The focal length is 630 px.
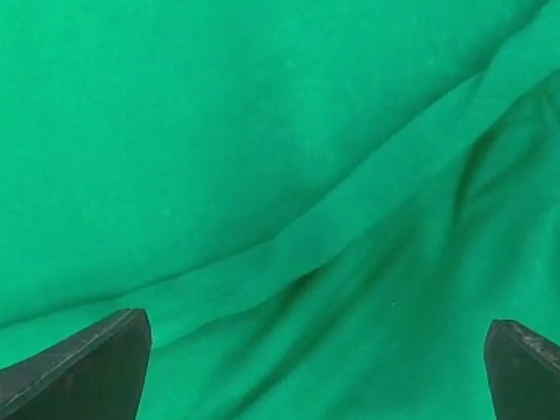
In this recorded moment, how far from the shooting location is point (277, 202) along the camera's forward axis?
0.239 meters

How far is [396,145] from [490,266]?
0.182 feet

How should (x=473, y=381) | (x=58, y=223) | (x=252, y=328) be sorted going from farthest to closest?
(x=58, y=223)
(x=252, y=328)
(x=473, y=381)

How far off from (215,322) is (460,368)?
0.310 ft

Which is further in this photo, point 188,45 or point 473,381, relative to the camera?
point 188,45

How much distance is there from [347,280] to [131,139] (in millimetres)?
102

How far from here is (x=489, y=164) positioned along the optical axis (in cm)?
22.1

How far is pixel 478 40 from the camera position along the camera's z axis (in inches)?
8.88

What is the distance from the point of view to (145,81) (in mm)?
254

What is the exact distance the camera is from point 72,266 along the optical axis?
256 mm

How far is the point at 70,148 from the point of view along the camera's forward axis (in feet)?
0.852

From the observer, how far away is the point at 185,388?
0.797 feet

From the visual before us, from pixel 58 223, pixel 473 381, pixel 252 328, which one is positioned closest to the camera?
pixel 473 381

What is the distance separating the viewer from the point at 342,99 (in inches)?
9.28

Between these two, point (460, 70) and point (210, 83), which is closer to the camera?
point (460, 70)

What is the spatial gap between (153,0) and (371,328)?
15.4cm

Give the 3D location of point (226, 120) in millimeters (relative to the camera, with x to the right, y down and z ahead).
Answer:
(-20, -34, 246)

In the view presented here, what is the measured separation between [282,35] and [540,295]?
13.6 cm

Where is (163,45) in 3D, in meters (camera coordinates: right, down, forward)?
(-0.045, -0.064, 0.253)

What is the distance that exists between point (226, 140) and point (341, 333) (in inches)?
3.38

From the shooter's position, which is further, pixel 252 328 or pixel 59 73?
pixel 59 73

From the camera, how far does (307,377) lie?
23.2 cm

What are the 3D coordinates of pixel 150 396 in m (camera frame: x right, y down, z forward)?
(-0.051, 0.074, 0.246)
